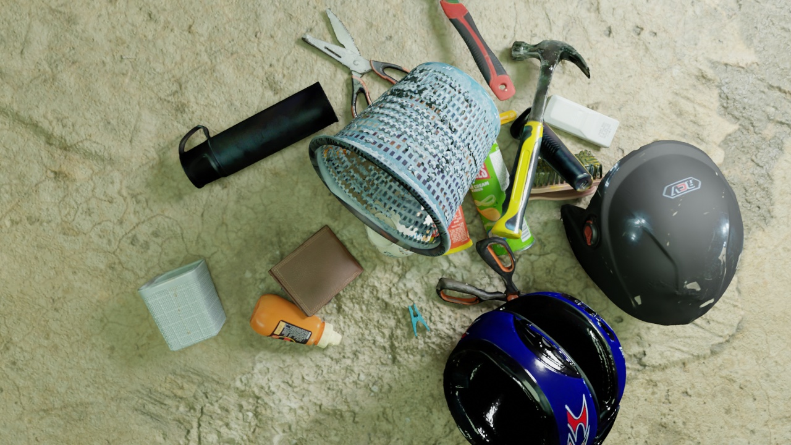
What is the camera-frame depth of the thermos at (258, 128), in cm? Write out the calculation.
Edges: (180, 164), (328, 100)
Real size parallel to the image plane: about 24.8 cm
Apparent size = sqrt((328 - 180)^2 + (164 - 100)^2) = 161 px
Focal length: about 570 px
Depth = focal length * real size / apparent size = 570 * 24.8 / 161 = 87.8 cm
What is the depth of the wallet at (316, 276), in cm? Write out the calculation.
Edges: (288, 295), (345, 246)
Real size parallel to the image plane: about 12.0 cm
Apparent size = sqrt((345 - 288)^2 + (295 - 246)^2) = 75 px
Depth = focal length * real size / apparent size = 570 * 12.0 / 75 = 91.2 cm
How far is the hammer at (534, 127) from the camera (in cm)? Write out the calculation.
Edges: (541, 41), (519, 237)
Real size parallel to the image plane: about 29.8 cm
Apparent size = sqrt((541 - 519)^2 + (237 - 41)^2) = 197 px
Depth = focal length * real size / apparent size = 570 * 29.8 / 197 = 86.2 cm
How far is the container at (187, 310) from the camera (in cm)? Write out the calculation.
Edges: (170, 271), (198, 342)
Real size parallel to the image plane: about 12.0 cm
Apparent size = sqrt((198 - 170)^2 + (342 - 271)^2) = 76 px
Depth = focal length * real size / apparent size = 570 * 12.0 / 76 = 90.0 cm
